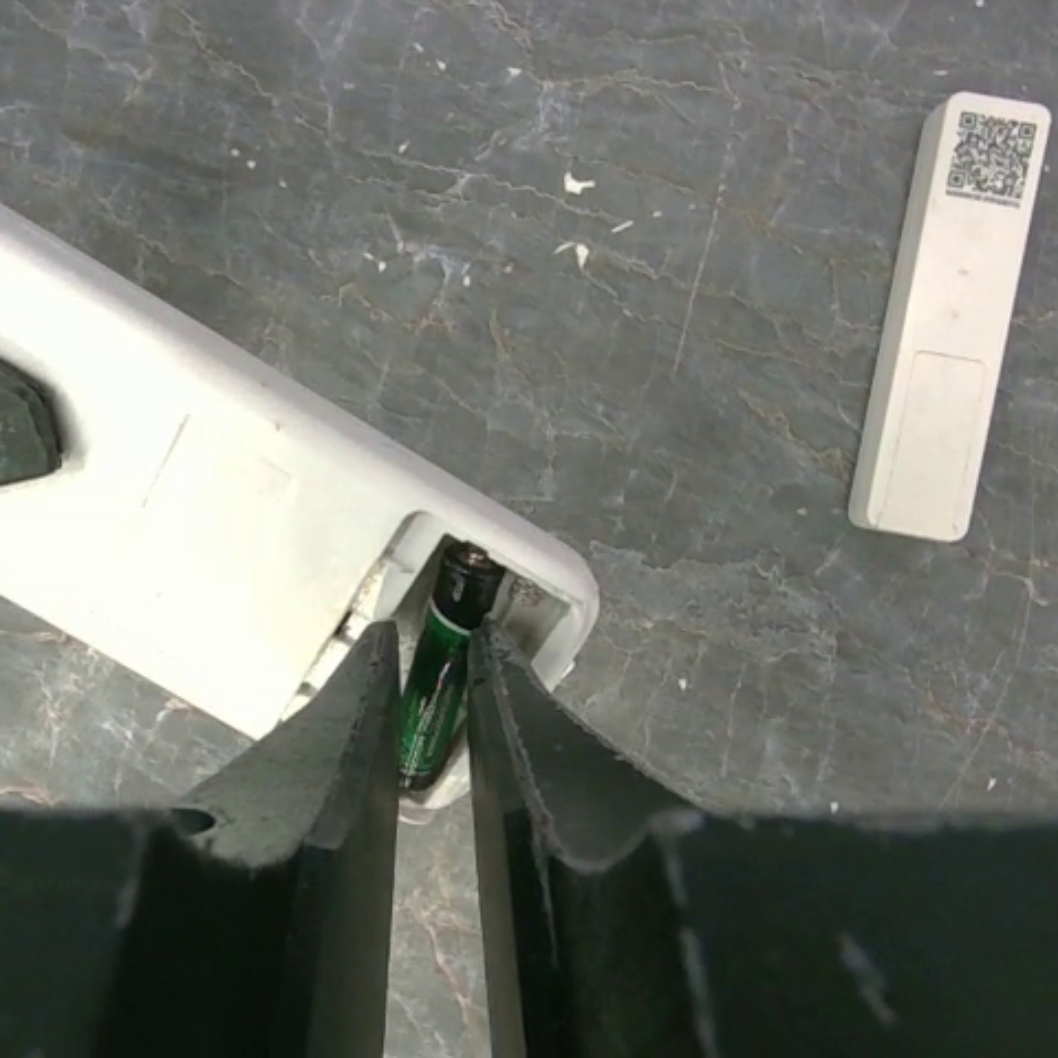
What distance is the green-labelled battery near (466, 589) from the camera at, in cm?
Approximately 14.1 cm.
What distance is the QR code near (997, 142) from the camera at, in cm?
Approximately 31.5 cm.
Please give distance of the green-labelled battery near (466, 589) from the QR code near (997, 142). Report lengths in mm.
approx 287 mm
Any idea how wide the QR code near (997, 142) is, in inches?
Around 1.0 in across.
